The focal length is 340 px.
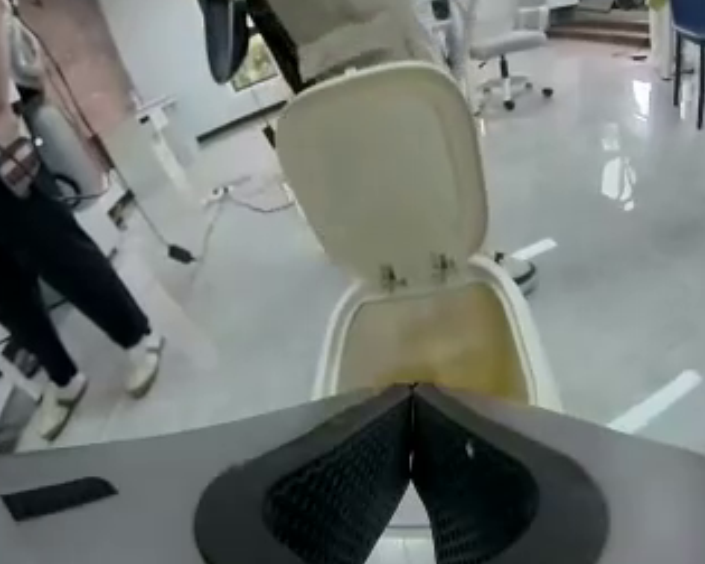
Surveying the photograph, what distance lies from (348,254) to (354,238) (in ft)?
0.078

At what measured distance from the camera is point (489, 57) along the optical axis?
151.0 centimetres

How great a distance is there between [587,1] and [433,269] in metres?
5.207

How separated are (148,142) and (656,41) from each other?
4113 millimetres

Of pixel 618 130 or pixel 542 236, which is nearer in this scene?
pixel 542 236

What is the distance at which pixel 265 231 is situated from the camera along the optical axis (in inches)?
60.42

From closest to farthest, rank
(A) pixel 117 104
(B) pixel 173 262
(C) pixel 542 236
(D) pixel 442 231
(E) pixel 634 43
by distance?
(D) pixel 442 231, (C) pixel 542 236, (B) pixel 173 262, (E) pixel 634 43, (A) pixel 117 104

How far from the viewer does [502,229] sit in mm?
978

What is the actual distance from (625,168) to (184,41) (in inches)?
183.59

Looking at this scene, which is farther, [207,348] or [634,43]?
[634,43]

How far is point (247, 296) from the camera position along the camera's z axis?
3.967 ft

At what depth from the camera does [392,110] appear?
26.1 centimetres

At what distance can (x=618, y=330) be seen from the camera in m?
0.599

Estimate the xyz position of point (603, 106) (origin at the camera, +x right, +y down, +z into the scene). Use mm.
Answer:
(1324, -912, 1337)

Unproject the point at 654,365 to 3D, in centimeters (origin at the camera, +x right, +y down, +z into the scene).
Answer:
(58.2, 19.3, 51.3)

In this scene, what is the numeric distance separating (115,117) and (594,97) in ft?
14.078

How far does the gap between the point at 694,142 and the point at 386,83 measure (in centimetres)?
152.8

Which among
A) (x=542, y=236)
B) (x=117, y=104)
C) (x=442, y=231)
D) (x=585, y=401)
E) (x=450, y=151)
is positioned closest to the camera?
(x=450, y=151)

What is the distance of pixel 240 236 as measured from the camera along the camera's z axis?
1.584 metres

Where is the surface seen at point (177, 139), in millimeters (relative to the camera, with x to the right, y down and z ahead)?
(-1951, -1469, 3364)

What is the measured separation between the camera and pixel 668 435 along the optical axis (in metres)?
0.425

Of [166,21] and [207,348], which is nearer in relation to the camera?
[207,348]

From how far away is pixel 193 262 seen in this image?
155.6 centimetres
